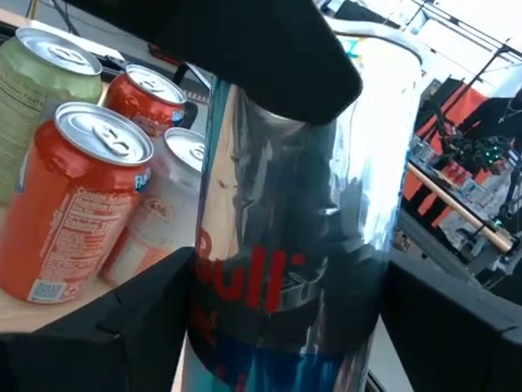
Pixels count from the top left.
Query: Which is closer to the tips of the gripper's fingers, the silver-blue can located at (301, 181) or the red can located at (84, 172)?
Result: silver-blue can
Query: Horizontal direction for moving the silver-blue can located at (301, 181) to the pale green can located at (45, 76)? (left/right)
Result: left
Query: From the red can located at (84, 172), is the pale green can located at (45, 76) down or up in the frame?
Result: up
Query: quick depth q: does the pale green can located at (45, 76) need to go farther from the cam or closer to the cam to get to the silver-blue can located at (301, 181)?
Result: closer
